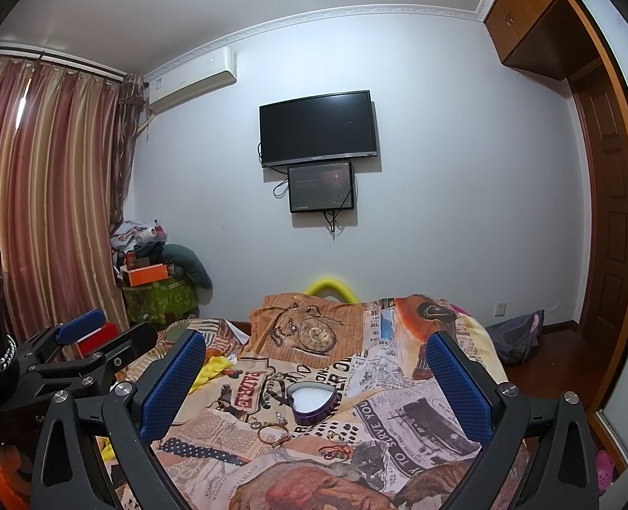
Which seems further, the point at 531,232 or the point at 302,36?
the point at 302,36

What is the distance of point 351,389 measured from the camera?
503 millimetres

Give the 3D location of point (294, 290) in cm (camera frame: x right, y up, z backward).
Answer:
(-12.9, -23.7, -176.0)

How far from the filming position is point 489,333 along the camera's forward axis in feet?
4.38

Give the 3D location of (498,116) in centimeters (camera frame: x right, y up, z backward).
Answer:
(125.6, 95.0, -126.3)

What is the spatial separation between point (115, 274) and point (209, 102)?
1.50m

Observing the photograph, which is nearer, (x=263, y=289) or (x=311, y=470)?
(x=311, y=470)

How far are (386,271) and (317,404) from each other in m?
1.26

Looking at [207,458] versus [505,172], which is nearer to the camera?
[207,458]

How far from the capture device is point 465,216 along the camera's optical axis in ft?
4.73

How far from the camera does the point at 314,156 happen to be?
1.52 meters

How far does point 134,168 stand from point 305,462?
101.87 inches

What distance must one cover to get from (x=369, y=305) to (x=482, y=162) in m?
1.21

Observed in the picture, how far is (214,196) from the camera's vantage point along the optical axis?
5.871 feet

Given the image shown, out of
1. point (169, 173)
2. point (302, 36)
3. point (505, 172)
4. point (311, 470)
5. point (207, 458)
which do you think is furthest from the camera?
point (169, 173)

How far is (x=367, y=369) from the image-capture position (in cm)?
56.9

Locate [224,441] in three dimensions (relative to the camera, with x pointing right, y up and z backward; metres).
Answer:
(-0.156, -0.326, -0.354)

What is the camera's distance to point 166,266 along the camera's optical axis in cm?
154.1

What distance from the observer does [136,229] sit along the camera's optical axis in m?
1.71

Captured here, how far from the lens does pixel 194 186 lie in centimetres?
181.4

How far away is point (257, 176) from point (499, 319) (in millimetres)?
1978

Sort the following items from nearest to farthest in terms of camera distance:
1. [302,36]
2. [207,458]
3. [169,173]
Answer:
[207,458] < [302,36] < [169,173]

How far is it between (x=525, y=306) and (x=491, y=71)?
1.72 metres
